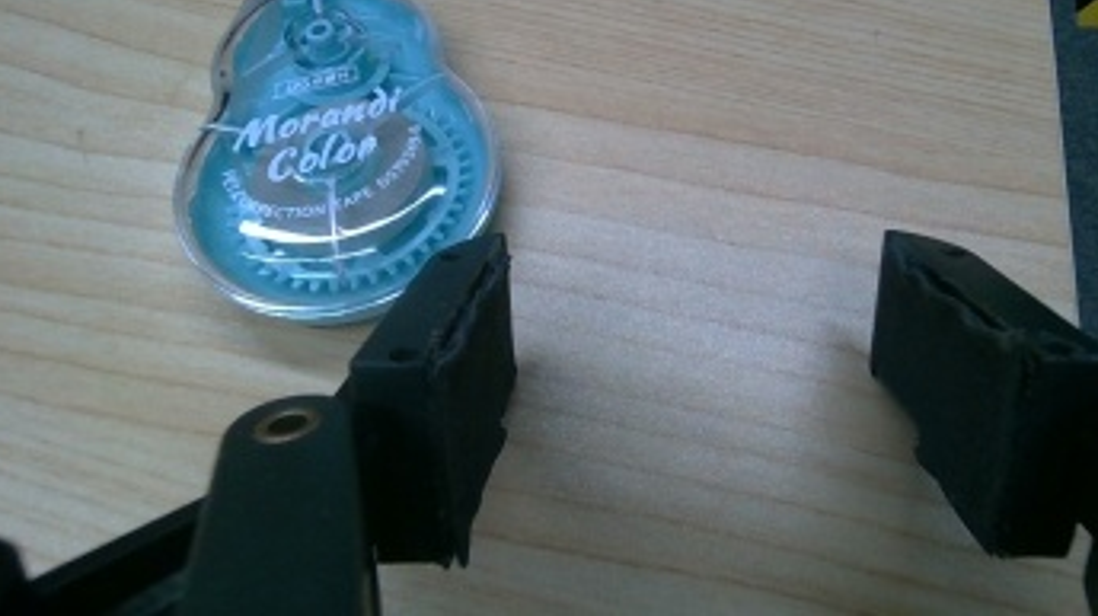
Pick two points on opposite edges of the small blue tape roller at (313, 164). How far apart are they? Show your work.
Real size ≈ 6.0 cm
Endpoints: (214, 286), (429, 25)
Size in the image = √((429 - 214)² + (286 - 25)²) = 338 px
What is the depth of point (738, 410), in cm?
10.6
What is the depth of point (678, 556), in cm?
9.5
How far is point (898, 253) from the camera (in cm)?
8.6
